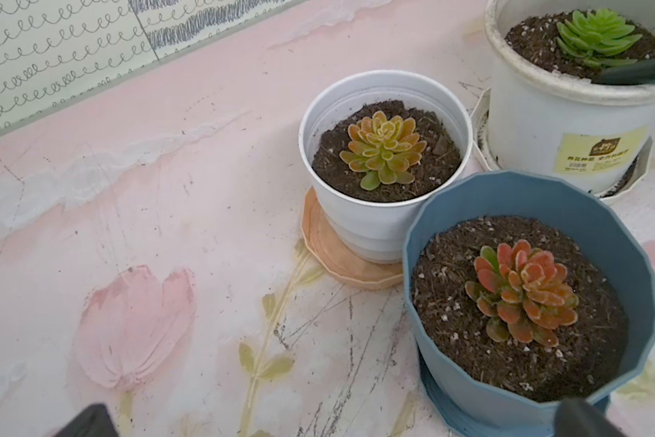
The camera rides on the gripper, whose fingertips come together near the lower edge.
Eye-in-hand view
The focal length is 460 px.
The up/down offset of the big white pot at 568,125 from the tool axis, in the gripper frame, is 4.3cm down.
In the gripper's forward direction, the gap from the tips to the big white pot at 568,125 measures 26.3cm.
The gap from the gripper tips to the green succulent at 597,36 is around 37.7cm.
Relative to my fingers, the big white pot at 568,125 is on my right.
